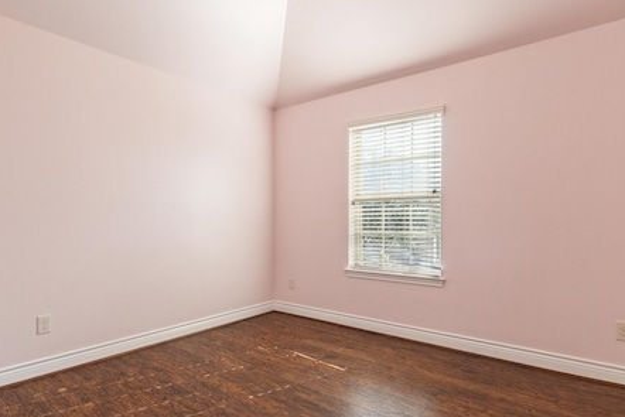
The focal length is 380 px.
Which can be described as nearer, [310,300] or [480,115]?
[480,115]

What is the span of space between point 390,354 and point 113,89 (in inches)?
122

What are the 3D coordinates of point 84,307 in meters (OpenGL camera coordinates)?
(-1.74, -0.75, -2.63)

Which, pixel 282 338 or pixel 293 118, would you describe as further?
pixel 293 118

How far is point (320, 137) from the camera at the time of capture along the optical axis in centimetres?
419

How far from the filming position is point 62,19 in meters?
2.47

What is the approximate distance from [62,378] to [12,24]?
241cm

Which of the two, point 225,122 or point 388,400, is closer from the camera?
point 388,400

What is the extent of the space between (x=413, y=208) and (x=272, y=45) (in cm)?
204

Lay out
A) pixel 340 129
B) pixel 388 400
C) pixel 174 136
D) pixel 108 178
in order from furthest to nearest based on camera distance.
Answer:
pixel 340 129 > pixel 174 136 > pixel 108 178 > pixel 388 400

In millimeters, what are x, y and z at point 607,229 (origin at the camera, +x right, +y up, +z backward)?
(1949, -151, -2804)

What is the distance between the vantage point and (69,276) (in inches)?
101

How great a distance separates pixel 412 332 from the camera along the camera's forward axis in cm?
350

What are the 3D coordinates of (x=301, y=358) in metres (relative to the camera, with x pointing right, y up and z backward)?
(-0.10, -1.19, -2.95)

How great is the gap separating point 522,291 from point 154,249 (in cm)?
297

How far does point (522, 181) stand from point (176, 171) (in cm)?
285

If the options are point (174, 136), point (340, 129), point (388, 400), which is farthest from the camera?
point (340, 129)

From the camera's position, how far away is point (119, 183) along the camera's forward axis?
2.89 metres

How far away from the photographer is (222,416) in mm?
2006

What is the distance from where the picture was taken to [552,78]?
2996 millimetres

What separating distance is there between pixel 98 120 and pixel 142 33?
77 cm

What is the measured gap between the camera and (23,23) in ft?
7.71

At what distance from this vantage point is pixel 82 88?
267 centimetres
